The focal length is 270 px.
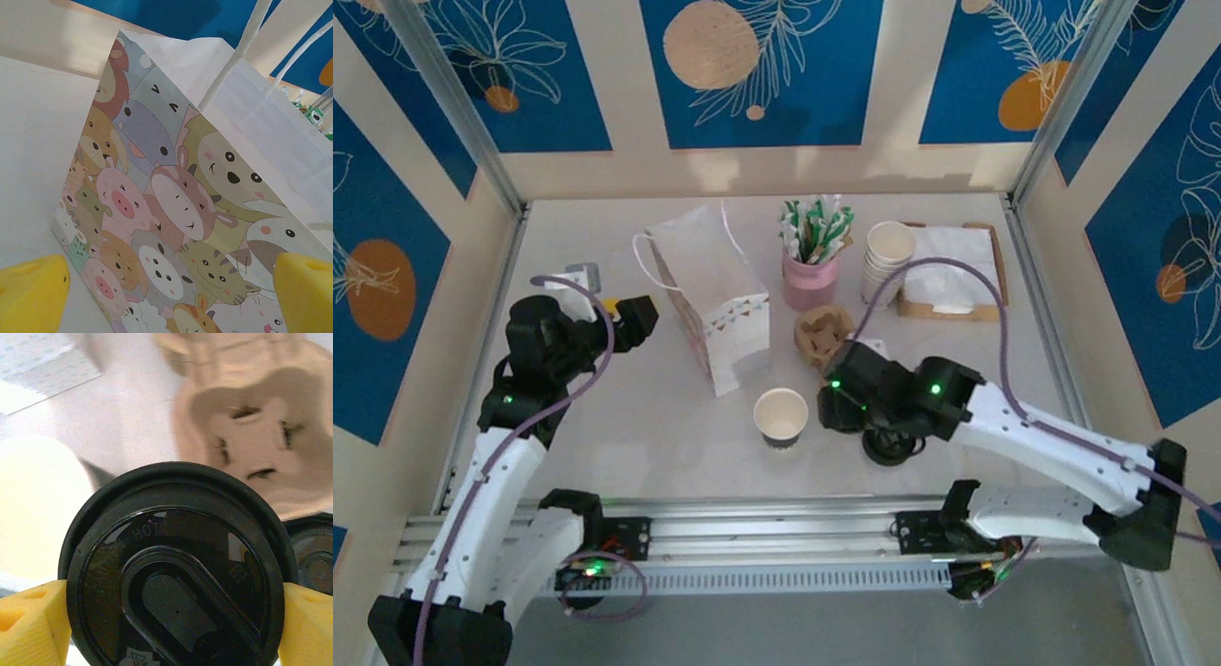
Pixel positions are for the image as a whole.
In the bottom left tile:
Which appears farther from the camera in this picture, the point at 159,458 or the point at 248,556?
the point at 159,458

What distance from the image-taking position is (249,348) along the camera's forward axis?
0.162 metres

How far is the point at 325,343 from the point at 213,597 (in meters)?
0.252

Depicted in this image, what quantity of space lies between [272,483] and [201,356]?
0.311 feet

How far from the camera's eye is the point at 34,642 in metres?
0.068

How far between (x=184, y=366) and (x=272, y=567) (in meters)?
0.153

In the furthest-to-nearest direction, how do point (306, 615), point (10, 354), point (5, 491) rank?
point (10, 354), point (5, 491), point (306, 615)

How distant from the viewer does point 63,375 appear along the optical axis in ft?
0.802

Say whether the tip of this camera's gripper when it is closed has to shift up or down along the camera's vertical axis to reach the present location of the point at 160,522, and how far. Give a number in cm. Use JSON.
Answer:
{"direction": "up", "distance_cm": 2.7}

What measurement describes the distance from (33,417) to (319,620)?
0.298 meters

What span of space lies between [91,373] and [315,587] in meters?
0.261

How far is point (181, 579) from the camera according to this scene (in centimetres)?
8.1

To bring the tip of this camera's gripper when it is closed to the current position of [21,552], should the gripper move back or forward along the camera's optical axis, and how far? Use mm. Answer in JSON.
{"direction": "forward", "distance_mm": 70}

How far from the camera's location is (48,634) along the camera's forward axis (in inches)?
2.94

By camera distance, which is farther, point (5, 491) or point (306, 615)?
point (5, 491)

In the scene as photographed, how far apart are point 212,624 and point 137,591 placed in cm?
2.5

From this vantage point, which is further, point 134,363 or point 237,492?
point 134,363

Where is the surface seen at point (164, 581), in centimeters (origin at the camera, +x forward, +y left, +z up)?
(8.2, 0.1, -2.5)

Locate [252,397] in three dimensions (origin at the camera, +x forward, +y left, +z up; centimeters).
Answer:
(18.7, -6.0, 7.1)

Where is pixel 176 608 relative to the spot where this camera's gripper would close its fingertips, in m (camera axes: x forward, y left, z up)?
(-0.012, 0.000, 0.001)

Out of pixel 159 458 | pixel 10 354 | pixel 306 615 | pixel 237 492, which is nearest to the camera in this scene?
pixel 306 615

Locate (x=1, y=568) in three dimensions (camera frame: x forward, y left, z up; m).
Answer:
(0.167, 0.101, -0.042)

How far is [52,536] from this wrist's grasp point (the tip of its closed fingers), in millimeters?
96

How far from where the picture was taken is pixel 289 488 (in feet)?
0.543

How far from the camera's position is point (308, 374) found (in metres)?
0.163

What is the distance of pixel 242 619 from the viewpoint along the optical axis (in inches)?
3.17

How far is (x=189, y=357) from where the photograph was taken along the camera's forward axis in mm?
170
